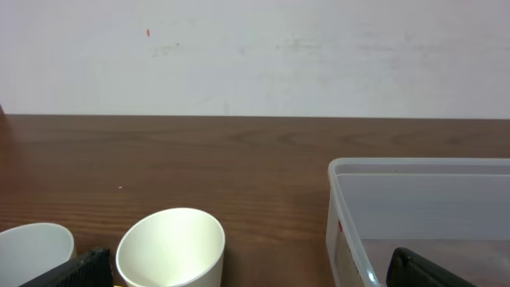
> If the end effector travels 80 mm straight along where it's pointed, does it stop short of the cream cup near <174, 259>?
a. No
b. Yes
b. Yes
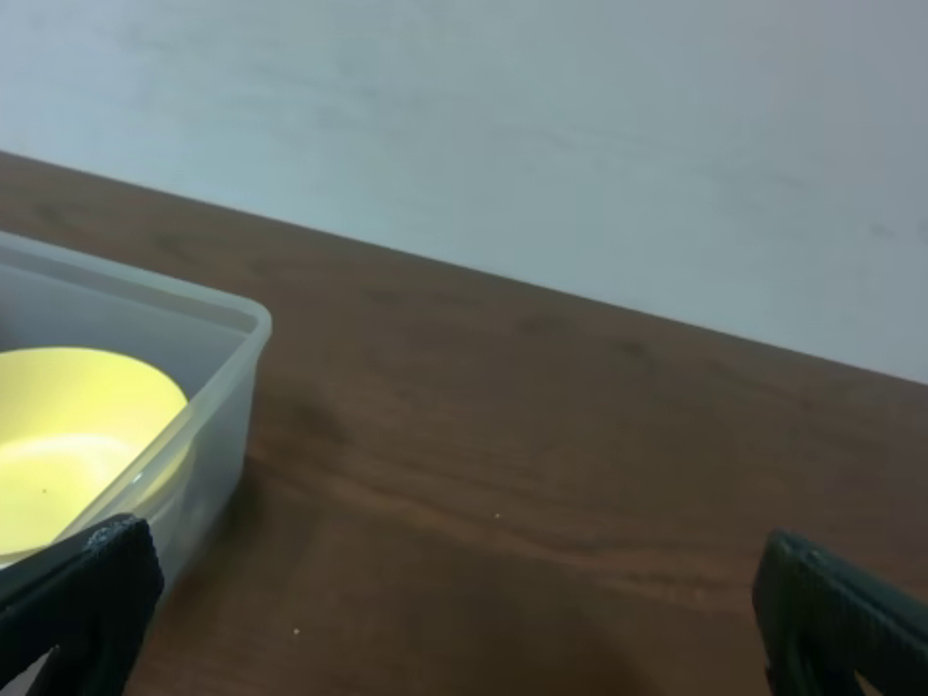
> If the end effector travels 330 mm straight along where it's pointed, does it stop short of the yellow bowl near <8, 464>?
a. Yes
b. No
b. No
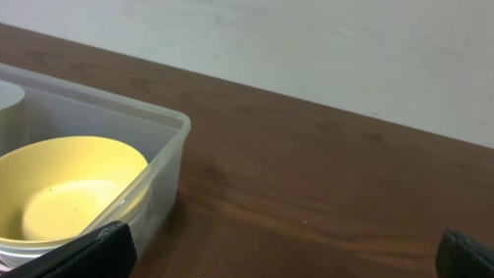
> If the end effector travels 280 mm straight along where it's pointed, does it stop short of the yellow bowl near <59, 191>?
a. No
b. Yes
a. No
